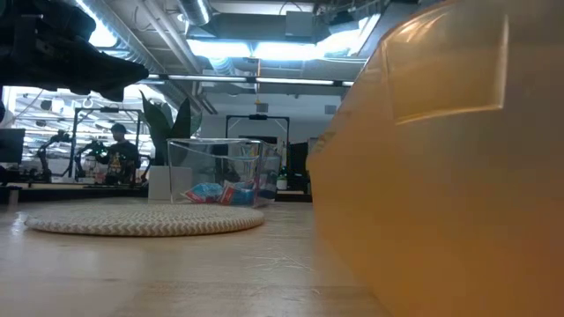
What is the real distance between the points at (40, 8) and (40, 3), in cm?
0.7
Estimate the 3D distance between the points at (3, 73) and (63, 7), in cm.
11.4
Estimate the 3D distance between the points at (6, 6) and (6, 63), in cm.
7.7
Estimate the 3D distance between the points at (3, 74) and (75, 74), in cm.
10.7
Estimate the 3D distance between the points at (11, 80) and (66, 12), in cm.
11.7
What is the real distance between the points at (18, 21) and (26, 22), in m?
0.008
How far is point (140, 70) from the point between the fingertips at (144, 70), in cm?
1.0
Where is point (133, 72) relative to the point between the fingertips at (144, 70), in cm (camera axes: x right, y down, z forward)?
-0.9, 0.6, -1.2
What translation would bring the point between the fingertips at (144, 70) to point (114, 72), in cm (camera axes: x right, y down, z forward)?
-3.1, 0.8, -1.9
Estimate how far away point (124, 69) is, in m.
0.38
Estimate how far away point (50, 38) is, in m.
0.36
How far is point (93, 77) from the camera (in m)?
0.37
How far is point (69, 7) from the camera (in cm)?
36.6
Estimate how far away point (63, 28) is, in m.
0.37
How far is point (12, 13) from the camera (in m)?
0.37
